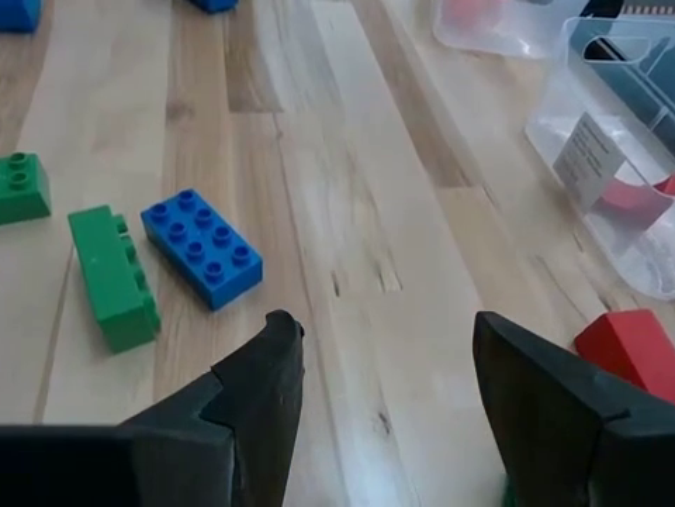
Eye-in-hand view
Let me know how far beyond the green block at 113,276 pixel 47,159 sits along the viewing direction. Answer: About 78 millimetres.
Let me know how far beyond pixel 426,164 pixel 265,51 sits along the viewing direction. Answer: About 63 millimetres.
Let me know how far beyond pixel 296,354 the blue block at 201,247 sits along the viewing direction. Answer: About 133 millimetres.
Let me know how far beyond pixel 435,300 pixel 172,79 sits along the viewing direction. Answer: About 93 millimetres.
